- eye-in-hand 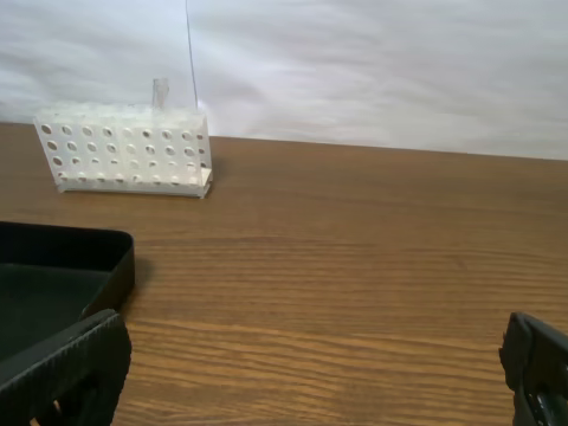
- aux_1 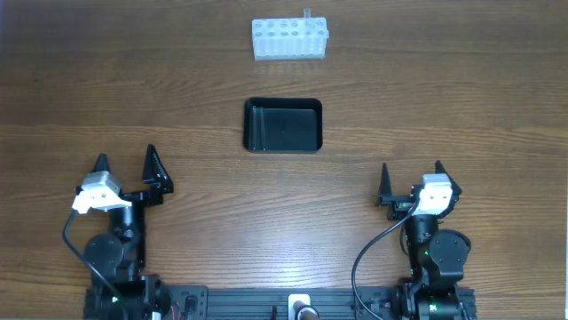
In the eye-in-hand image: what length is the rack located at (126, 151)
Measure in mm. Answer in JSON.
{"value_mm": 192}
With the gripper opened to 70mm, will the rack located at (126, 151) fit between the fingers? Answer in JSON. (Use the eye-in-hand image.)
{"value": false}
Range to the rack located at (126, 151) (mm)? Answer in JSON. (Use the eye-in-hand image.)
{"value_mm": 447}
